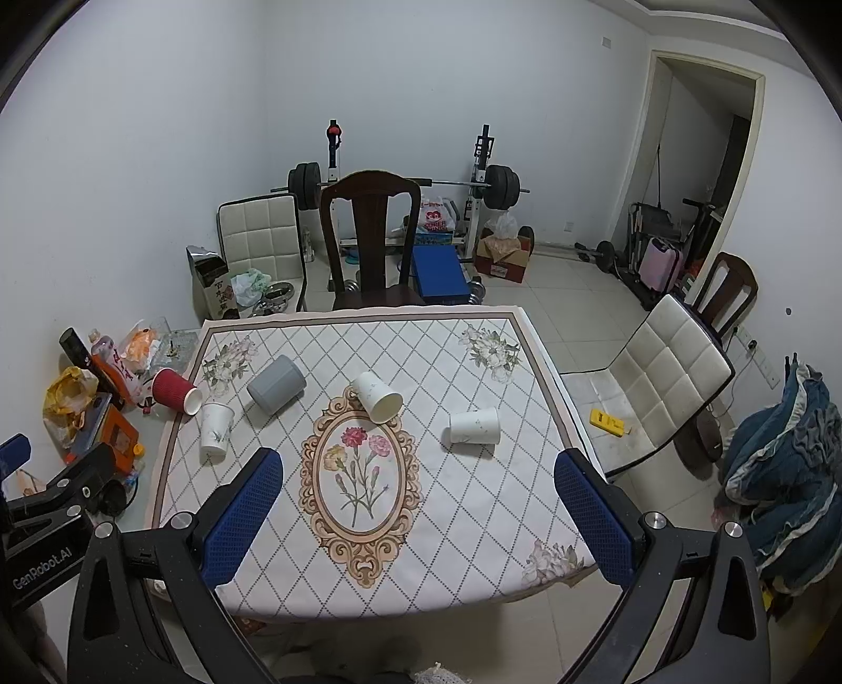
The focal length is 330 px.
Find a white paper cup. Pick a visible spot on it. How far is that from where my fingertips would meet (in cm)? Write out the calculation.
Where the fingertips would meet: pixel (421, 447), depth ≈ 12.9 cm
White paper cup: pixel (381, 402), depth ≈ 57.7 cm
Forward = object depth − fingertip depth = 57.7 − 12.9 = 44.8 cm
Right of the fingertips ≈ -6.7 cm
Down from the fingertips ≈ 4.4 cm
Distance = √(forward² + right² + down²) = √(44.8² + (-6.7)² + 4.4²) = 45.5 cm
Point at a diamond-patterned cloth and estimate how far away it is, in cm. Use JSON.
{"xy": [489, 502], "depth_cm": 51.3}
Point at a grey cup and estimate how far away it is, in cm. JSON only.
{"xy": [279, 381], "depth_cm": 57.7}
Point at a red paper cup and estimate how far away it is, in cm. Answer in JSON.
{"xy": [171, 390], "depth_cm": 53.6}
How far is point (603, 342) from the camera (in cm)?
191.8
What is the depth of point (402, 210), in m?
2.228
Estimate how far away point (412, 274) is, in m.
1.903
